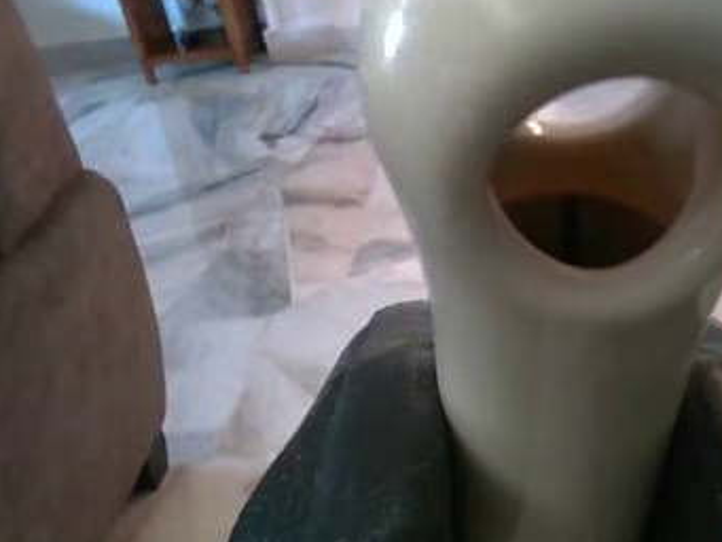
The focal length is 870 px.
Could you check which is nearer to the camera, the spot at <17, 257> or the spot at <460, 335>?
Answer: the spot at <460, 335>
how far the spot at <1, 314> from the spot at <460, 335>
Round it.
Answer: 90 cm
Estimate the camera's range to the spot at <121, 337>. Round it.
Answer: 106 cm
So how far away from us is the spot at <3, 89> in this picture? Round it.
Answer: 93 cm
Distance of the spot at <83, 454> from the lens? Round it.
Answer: 98 cm
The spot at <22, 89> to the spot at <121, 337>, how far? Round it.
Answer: 29 cm
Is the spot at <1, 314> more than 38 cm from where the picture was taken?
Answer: yes
